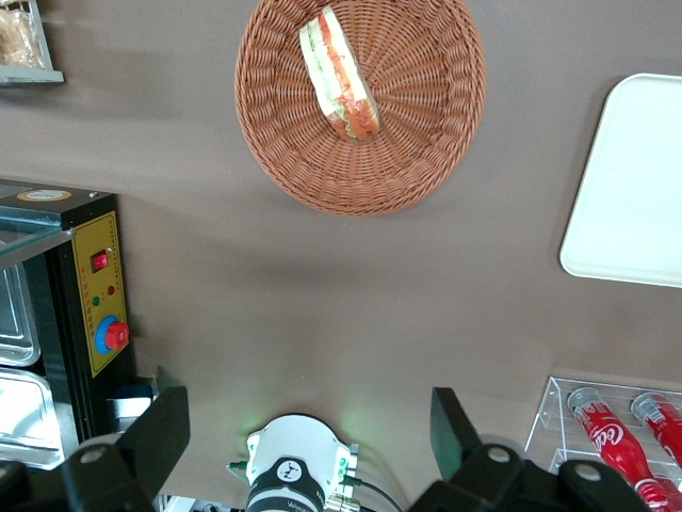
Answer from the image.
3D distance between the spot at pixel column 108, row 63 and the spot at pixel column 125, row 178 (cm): 15.3
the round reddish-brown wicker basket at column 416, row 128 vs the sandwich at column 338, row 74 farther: round reddish-brown wicker basket
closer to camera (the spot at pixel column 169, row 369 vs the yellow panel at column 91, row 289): yellow panel at column 91, row 289
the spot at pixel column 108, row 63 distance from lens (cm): 54.4
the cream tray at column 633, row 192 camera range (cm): 54.7
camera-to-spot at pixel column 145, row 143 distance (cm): 57.9
